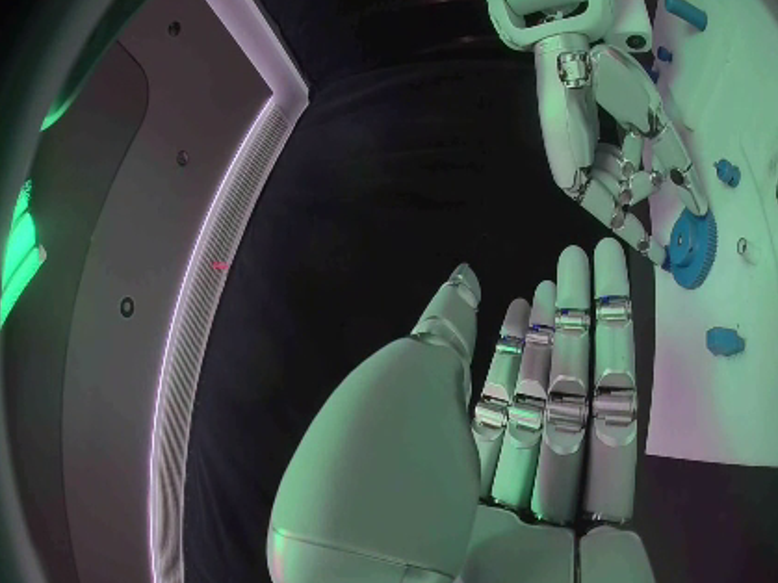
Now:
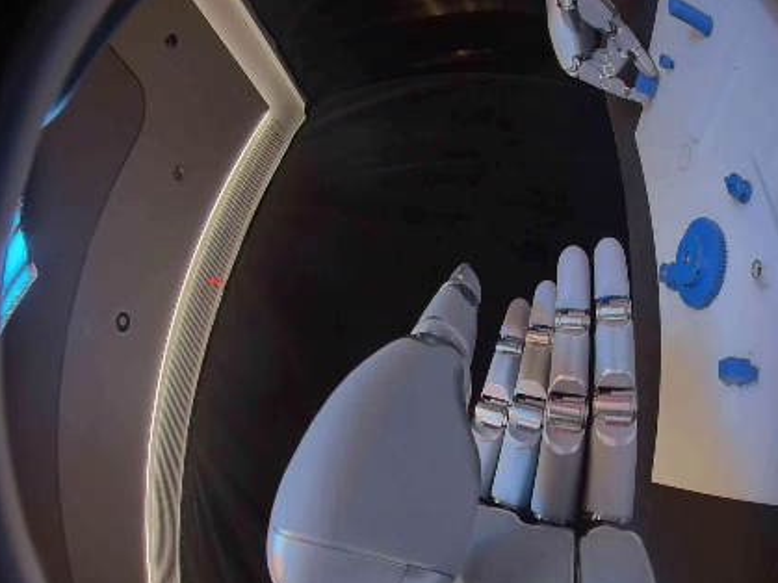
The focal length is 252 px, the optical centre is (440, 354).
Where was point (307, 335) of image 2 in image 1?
[311, 318]
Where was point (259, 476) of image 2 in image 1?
[262, 457]
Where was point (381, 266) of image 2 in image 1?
[385, 250]
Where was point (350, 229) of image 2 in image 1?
[353, 214]
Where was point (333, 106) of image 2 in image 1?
[336, 92]
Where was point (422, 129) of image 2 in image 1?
[426, 116]
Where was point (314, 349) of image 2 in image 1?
[318, 332]
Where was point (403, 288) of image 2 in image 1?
[407, 272]
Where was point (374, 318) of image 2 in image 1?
[377, 301]
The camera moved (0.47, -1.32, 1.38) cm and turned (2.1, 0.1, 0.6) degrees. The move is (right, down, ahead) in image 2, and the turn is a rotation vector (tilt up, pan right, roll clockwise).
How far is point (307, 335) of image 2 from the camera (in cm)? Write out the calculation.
Same point in image 1: (311, 318)
Lens distortion: too large to triangulate
Estimated depth: about 73.7 cm
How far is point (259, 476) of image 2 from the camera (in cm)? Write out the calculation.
Same point in image 1: (262, 457)
Lens distortion: too large to triangulate
Estimated depth: about 66.2 cm
